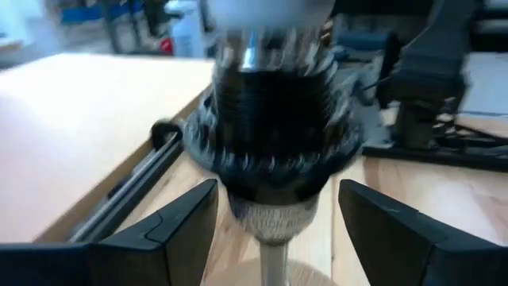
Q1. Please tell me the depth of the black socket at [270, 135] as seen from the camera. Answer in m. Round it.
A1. 0.07

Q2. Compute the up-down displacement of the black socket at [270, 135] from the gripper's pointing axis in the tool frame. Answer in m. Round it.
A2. up 0.03

